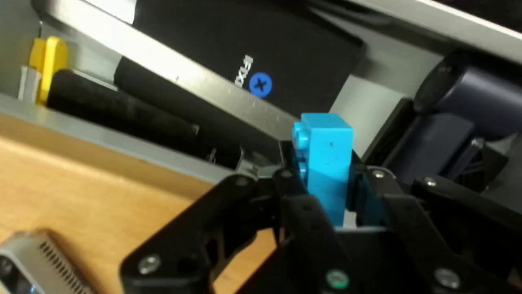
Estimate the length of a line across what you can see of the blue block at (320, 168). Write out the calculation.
Actual span ≈ 2.5 cm
Opposite edges: (298, 168), (349, 170)
Span in pixels = √((349 - 298)² + (170 - 168)²) = 51 px
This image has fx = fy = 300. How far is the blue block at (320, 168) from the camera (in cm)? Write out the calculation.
Depth = focal length × actual span / span in pixels = 300 × 2.5 / 51 = 14.7 cm
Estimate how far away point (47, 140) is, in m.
0.196
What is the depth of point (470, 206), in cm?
10.5
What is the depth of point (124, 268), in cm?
7.6
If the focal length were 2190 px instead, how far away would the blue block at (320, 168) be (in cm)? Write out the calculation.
Depth = focal length × actual span / span in pixels = 2190 × 2.5 / 51 = 107.4 cm
